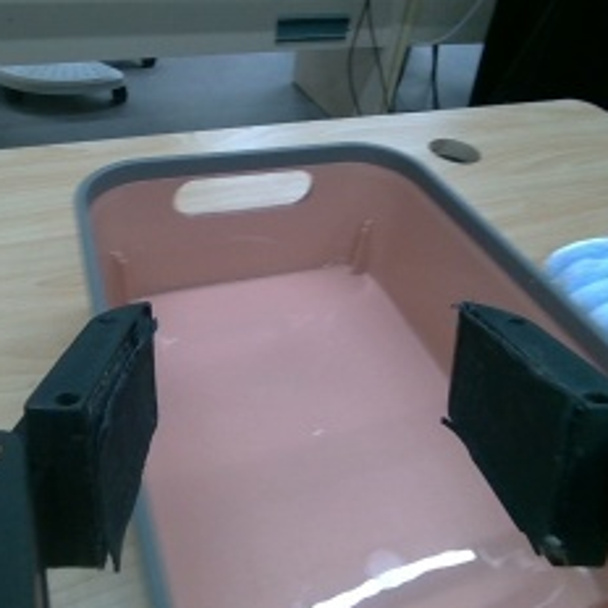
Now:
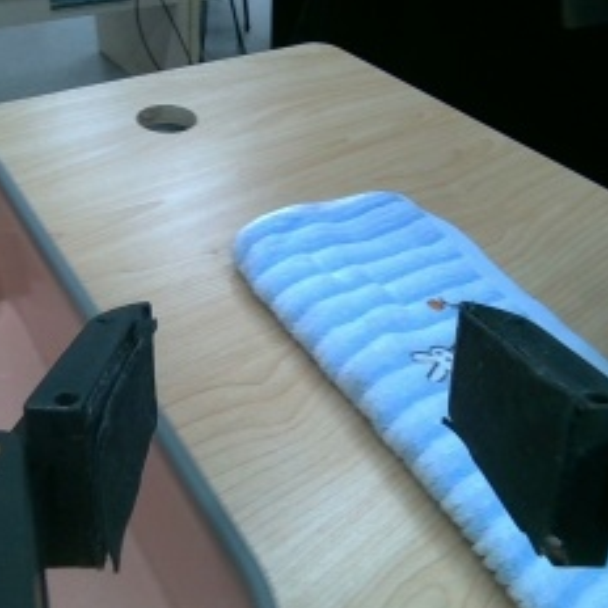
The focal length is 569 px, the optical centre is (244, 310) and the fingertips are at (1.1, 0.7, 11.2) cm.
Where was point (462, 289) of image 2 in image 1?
out of view
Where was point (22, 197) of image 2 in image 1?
[458, 194]
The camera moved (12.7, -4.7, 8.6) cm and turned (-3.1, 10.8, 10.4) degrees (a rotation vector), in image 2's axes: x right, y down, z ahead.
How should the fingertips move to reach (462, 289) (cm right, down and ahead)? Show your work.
Same point in image 1: out of view, so can't triangulate
Depth by eye ≈ 31.7 cm
Right of the camera = (x − centre x) × depth / focal length = (462 − 244) × 31.7 / 569 = 12.1 cm
Down from the camera = (y − centre y) × depth / focal length = (289 − 310) × 31.7 / 569 = -1.2 cm
Offset = (right, down, depth) − fingertips = (12.1, -1.2, 31.7) − (1.1, 0.7, 11.2) = (11.0, -1.9, 20.5) cm
If I closed now, would that point be between the fingertips? no
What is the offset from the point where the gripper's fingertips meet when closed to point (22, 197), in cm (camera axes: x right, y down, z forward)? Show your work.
Same point in image 1: (458, 194)
Lens distortion: small
With the camera's turn undone = (458, 194) rotated by (3.1, -10.8, -10.4) degrees = (319, 142)
Disparity in x = 319 − 22 = 297 px
Pixels from centre = 319 − 244 = 75 px
Depth = (focal length × move right − pixels from centre × move ahead) / disparity = (569 × 12.7 − 75 × 8.6) / 297 = (7226.3 − 645) / 297 = 6581.3 / 297 = 22.2 cm
Right of the camera = (x − centre x) × depth / focal length = (22 − 244) × 22.2 / 569 = -8.7 cm
Down from the camera = (y − centre y) × depth / focal length = (197 − 310) × 22.2 / 569 = -4.4 cm
Offset = (right, down, depth) − fingertips = (-8.7, -4.4, 22.2) − (1.1, 0.7, 11.2) = (-9.8, -5.1, 11.0) cm
If I closed now, would that point be between the fingertips? no
